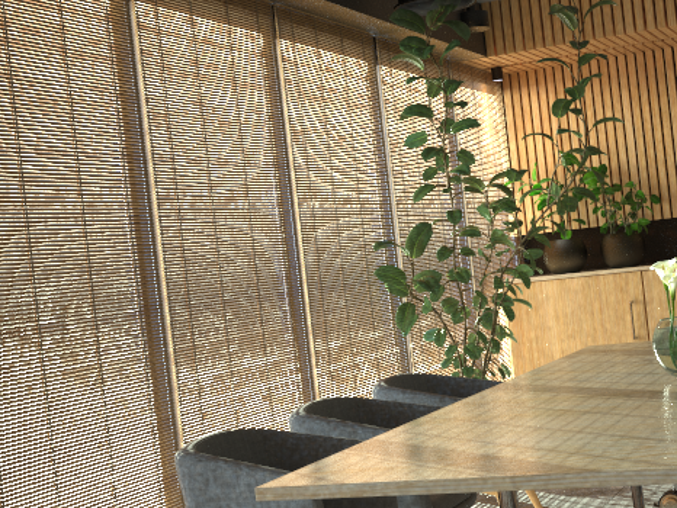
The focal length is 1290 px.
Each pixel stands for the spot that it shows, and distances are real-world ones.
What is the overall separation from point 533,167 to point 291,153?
4.28 metres

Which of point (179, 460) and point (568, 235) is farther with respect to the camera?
point (568, 235)

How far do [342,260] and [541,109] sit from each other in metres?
3.94

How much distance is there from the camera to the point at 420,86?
9.46 meters

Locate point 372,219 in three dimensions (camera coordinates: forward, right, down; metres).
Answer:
(8.40, 0.22, -0.22)

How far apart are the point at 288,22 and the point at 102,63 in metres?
1.97

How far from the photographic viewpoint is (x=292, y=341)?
718 cm

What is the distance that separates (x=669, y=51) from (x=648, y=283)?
6.63ft

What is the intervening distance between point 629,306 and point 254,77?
4385mm

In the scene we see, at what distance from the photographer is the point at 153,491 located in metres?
5.80

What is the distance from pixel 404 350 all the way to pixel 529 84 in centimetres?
349

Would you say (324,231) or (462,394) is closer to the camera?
(462,394)

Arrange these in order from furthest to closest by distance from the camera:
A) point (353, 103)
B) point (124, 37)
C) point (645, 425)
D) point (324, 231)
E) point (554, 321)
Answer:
point (554, 321) → point (353, 103) → point (324, 231) → point (124, 37) → point (645, 425)

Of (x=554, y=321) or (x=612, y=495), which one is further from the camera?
(x=554, y=321)

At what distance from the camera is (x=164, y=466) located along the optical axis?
19.4ft

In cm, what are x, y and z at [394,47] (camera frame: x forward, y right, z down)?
(906, 40, -146)

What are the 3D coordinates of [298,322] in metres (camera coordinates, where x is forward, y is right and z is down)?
(7.27, -0.22, 0.39)

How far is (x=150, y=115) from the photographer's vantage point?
20.1ft

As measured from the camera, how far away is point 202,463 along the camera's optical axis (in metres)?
4.56

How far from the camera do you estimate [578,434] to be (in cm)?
387

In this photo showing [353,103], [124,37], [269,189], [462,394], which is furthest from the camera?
[353,103]

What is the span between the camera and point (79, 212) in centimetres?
554

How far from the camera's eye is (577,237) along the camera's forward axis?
1127 cm
